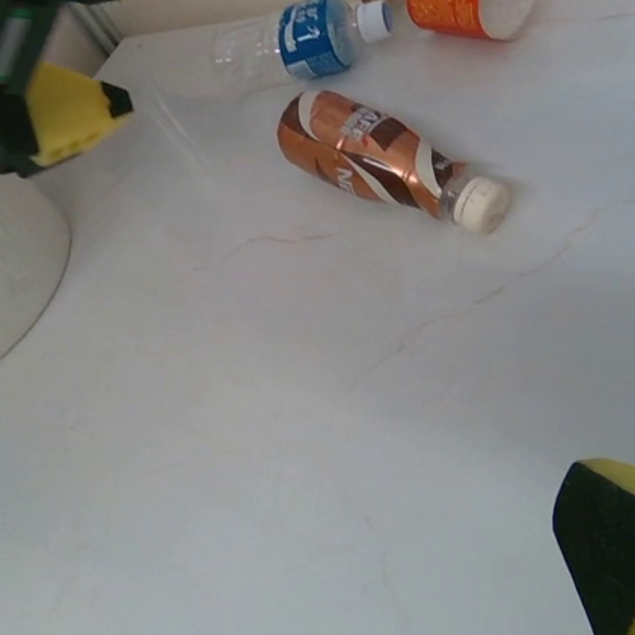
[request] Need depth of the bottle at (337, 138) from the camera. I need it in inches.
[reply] approx. 15.4 inches
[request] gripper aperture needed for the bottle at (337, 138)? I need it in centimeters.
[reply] approx. 4.8 centimeters
